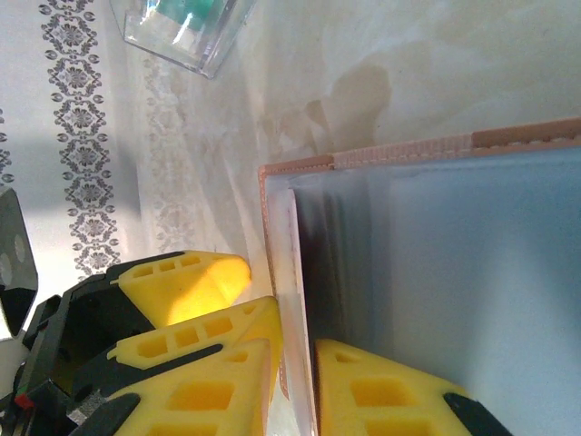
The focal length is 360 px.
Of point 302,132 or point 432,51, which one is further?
point 302,132

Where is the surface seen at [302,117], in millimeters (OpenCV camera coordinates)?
(4, -38, 129)

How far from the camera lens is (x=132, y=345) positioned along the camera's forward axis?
122mm

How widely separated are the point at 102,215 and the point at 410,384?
63.9 centimetres

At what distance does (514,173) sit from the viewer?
65 millimetres

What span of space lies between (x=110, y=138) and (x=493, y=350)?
636mm

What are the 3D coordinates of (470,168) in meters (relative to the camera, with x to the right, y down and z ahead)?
(0.037, -0.011, 0.073)

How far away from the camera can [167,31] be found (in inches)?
7.43

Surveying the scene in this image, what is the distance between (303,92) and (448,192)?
0.227 ft

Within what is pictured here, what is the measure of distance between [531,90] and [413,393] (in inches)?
2.30

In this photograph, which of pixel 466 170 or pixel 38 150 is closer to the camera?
pixel 466 170

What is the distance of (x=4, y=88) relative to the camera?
506 millimetres

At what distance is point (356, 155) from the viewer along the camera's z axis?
105mm

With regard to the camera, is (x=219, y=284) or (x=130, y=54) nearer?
(x=219, y=284)

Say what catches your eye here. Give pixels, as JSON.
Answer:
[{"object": "clear case", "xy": [178, 27]}]

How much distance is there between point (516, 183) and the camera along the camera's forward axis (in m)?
0.065

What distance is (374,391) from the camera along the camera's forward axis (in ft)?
0.233

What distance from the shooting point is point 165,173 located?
0.359 metres
